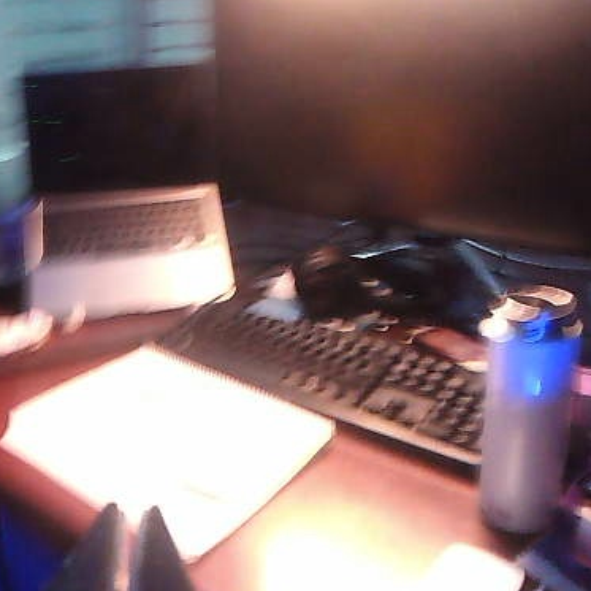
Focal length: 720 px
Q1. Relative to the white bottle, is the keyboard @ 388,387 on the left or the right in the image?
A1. left

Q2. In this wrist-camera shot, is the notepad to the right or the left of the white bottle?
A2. left

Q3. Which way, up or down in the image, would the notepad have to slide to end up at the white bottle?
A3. up

